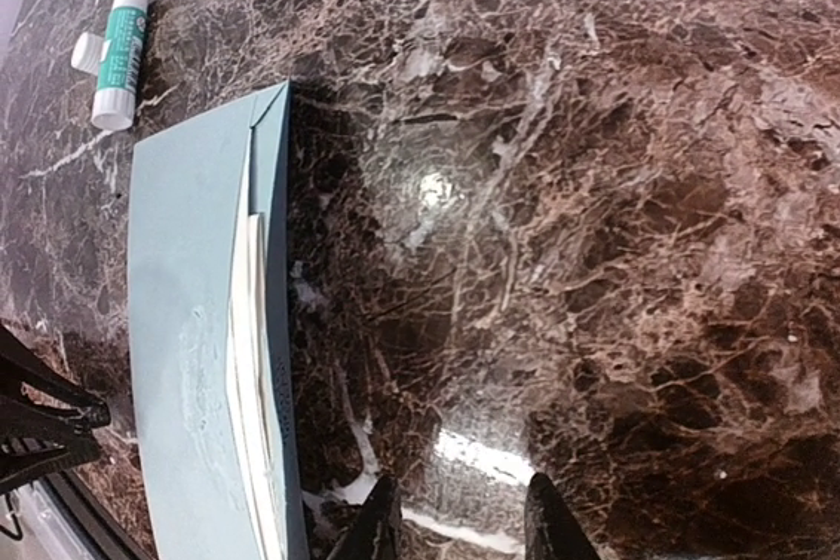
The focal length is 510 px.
Q1. Along the approach vector, what's the offset from the TCP to the barcode? Give it in m. No need to be exact.
A1. About 0.18 m.

Q2. How far does the barcode sit to either side of the jaws? Give it in m. No need to be exact.
A2. Maybe 0.17 m left.

Q3. In the wrist cam view, is the barcode up or down from where the gripper points, and by how much? Give it in m. No need to be exact.
A3. Estimate: 0.09 m up.

